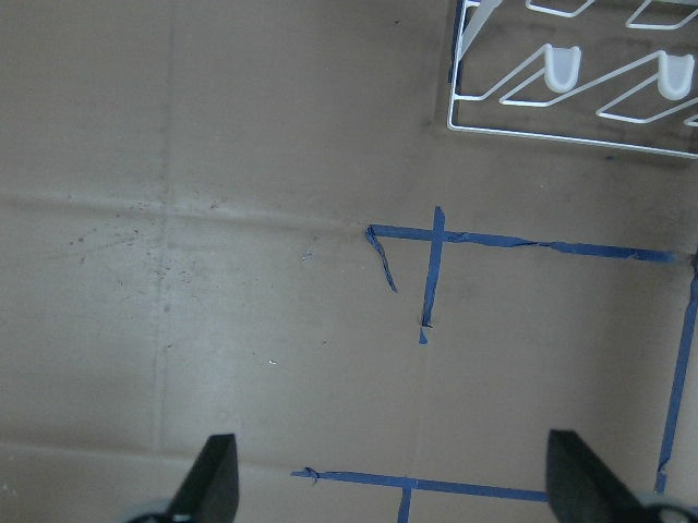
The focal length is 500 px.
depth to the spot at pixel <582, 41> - 44 cm
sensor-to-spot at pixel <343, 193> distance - 46 cm
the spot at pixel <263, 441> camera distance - 49 cm
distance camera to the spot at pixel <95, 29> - 45 cm
